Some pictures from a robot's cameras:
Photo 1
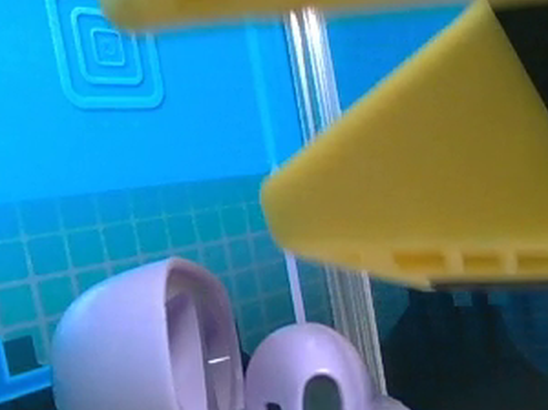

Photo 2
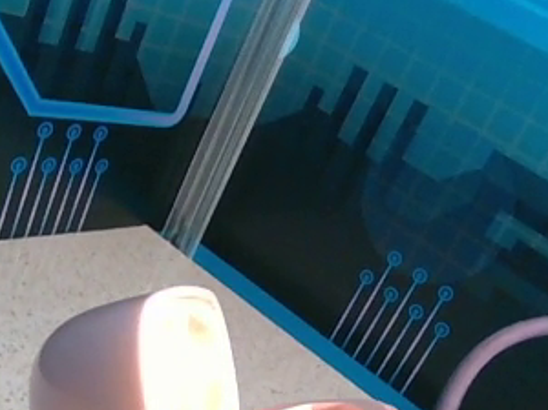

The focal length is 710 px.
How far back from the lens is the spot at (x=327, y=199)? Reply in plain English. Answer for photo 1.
Roughly 13 cm.

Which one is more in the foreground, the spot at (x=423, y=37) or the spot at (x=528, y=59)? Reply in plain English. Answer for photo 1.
The spot at (x=528, y=59) is closer.

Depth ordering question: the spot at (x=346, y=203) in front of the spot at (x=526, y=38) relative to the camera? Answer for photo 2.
No.

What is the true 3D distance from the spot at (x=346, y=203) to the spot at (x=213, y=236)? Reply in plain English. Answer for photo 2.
Roughly 21 cm in a straight line.

